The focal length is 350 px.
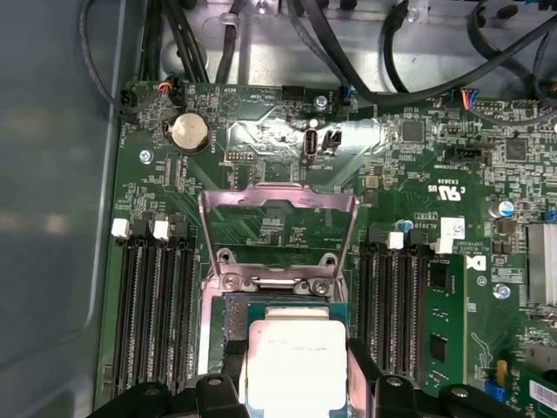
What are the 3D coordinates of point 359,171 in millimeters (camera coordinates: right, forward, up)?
(46, 189, 22)

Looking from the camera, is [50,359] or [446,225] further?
[446,225]

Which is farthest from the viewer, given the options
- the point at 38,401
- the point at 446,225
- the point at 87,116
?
the point at 446,225

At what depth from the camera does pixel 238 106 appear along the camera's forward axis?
19.3 cm

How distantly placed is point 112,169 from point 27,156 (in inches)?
2.46

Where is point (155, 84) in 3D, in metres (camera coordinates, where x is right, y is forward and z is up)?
(-0.069, 0.194, 0.072)

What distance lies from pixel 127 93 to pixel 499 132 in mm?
206

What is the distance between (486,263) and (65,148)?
0.215 m

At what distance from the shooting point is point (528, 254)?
0.185 metres

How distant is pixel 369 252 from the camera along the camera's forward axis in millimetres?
181

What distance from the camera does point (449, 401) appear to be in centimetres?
10.1

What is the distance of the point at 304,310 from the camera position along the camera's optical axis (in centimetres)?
15.5

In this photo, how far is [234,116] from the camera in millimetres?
192

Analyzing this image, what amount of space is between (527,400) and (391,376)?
93mm

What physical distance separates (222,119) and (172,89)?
30 millimetres

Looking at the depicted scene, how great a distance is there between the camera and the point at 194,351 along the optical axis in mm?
178

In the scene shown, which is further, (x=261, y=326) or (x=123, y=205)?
(x=123, y=205)

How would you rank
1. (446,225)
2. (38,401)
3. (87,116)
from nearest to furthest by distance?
(38,401)
(87,116)
(446,225)

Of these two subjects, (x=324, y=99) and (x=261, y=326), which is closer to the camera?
(x=261, y=326)

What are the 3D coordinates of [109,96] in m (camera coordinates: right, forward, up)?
(-0.081, 0.166, 0.056)

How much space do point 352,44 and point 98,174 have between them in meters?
0.165

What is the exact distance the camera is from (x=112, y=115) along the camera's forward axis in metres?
0.185

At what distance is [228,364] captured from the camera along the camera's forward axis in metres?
0.126
